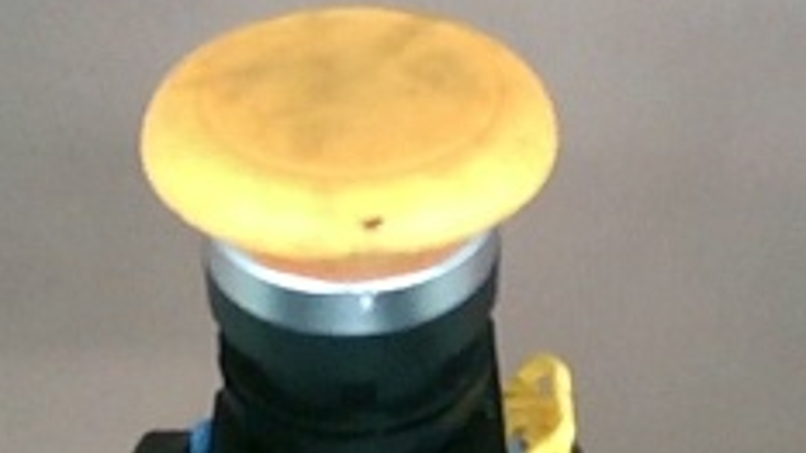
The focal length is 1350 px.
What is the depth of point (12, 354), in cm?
30.8
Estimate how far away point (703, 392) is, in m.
0.31
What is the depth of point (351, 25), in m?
0.13
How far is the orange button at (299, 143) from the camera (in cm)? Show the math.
Actual size ≈ 3.7 cm
Edge pixels: (143, 143), (555, 143)
Size in the image = 555 - 143 = 412 px
Distance from the camera = focal length · actual size / size in the image = 1350 · 3.7 / 412 = 12.1 cm
